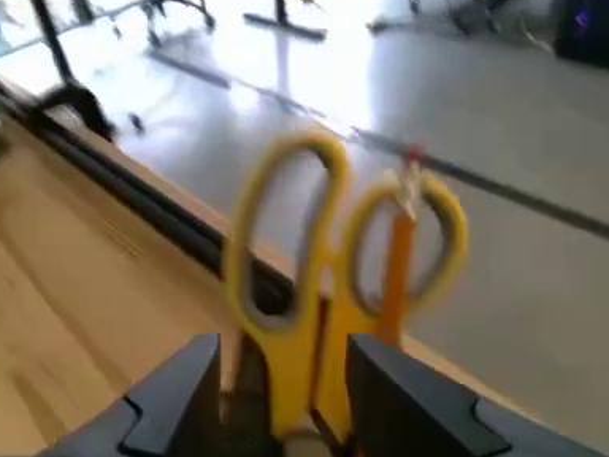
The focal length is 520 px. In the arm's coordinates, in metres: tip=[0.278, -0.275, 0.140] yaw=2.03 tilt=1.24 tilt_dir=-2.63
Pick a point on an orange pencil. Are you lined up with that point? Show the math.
Orange pencil: pixel (395, 272)
Going straight down, the gripper lands: below the image
Offset right in the image ≈ 0.034 m
Offset up in the image ≈ 0.052 m
Image right, in the arm's axes = (cos(yaw), sin(yaw)) = (cos(2.03), sin(2.03)) = (-0.443, 0.896)
Image up, in the arm's axes = (-sin(yaw), cos(yaw)) = (-0.896, -0.443)
Move = offset right × image right + offset up × image up = 0.034 × (-0.443, 0.896) + 0.052 × (-0.896, -0.443) = (-0.062, 0.007) m
New position = tip + move = (0.278, -0.275) + (-0.062, 0.007) = (0.216, -0.268) m
Length of the move = √((-0.062)² + 0.007²) = 0.062 m
Lined up (within 0.02 m)? 0.062 ≥ 0.02, so no
